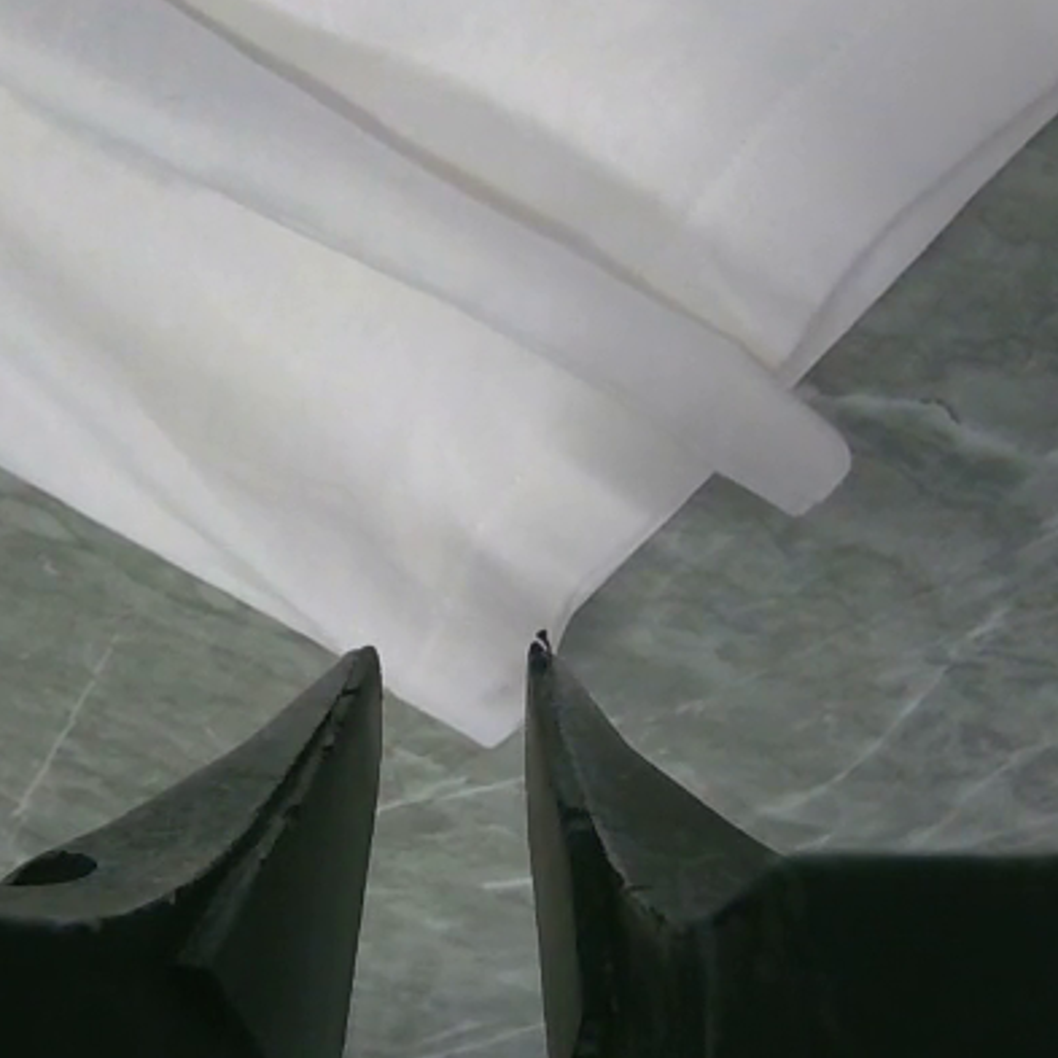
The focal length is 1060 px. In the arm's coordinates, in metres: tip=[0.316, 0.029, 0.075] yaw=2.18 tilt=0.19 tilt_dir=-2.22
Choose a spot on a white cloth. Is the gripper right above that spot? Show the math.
White cloth: pixel (372, 259)
Going straight down, the gripper lands at: (481, 425)
Gap right in the image: about -0.016 m
Gap up in the image: about 0.034 m
Image right, in the arm's axes = (cos(yaw), sin(yaw)) = (cos(2.18), sin(2.18)) = (-0.572, 0.820)
Image up, in the arm's axes = (-sin(yaw), cos(yaw)) = (-0.820, -0.572)
Move = gap right * image right + gap up * image up = -0.016 * (-0.572, 0.820) + 0.034 * (-0.820, -0.572) = (-0.019, -0.033) m
Target = tip + move = (0.316, 0.029) + (-0.019, -0.033) = (0.297, -0.004) m
Distance to move = sqrt((-0.019)^2 + (-0.033)^2) = 0.038 m
Lined up (within 0.02 m)? 0.038 >= 0.02, so no
